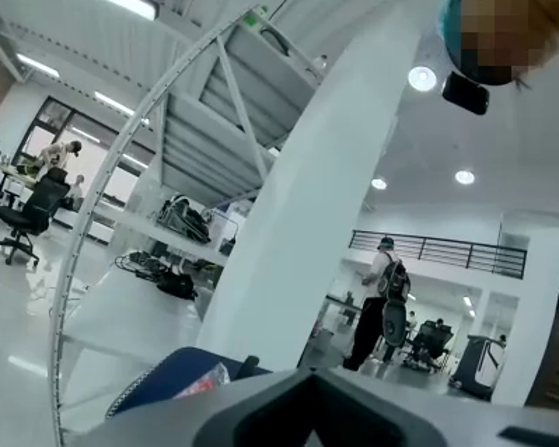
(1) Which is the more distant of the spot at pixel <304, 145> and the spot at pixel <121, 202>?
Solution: spot at pixel <121, 202>
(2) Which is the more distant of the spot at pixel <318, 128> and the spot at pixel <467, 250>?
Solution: spot at pixel <467, 250>
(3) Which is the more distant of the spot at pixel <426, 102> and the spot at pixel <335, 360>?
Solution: spot at pixel <426, 102>
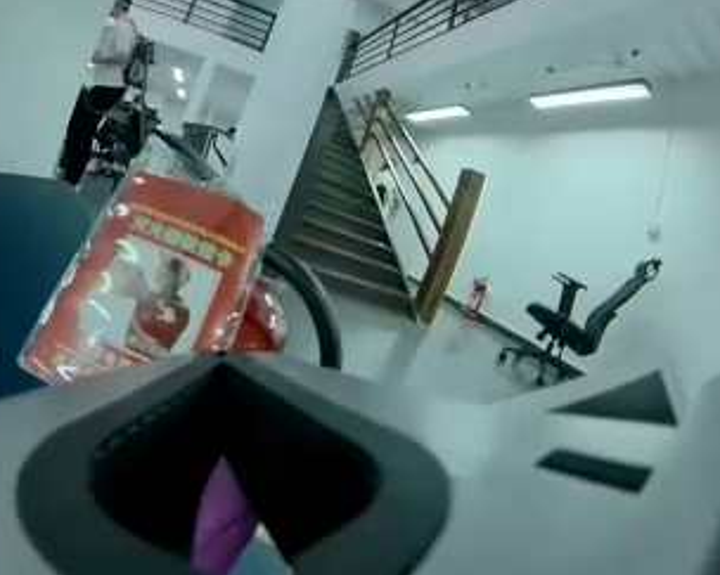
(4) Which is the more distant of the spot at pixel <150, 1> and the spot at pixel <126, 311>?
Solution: spot at pixel <150, 1>
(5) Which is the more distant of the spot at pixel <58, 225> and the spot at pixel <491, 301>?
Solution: spot at pixel <491, 301>
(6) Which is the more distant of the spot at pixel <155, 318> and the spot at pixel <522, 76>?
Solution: spot at pixel <522, 76>
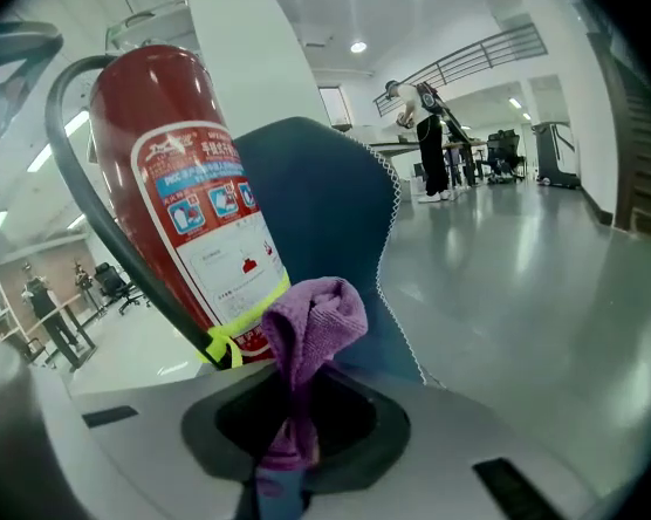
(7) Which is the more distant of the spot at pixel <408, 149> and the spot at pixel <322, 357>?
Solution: spot at pixel <408, 149>
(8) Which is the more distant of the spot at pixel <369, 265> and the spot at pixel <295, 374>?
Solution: spot at pixel <369, 265>
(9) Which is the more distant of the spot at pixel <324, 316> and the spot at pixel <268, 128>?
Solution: spot at pixel <268, 128>
